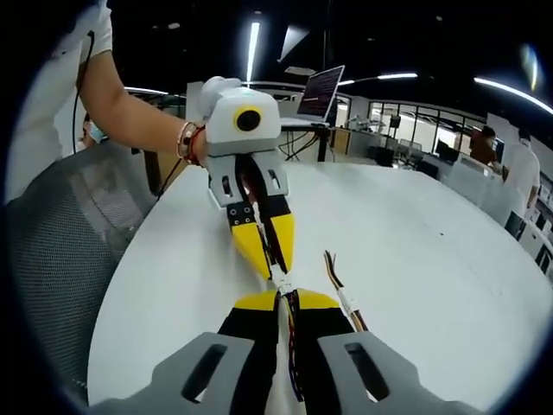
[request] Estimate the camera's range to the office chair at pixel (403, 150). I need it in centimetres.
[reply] 433.7 cm
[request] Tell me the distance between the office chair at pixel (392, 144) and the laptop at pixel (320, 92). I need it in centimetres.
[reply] 513.9 cm
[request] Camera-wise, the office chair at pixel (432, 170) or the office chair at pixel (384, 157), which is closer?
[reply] the office chair at pixel (432, 170)
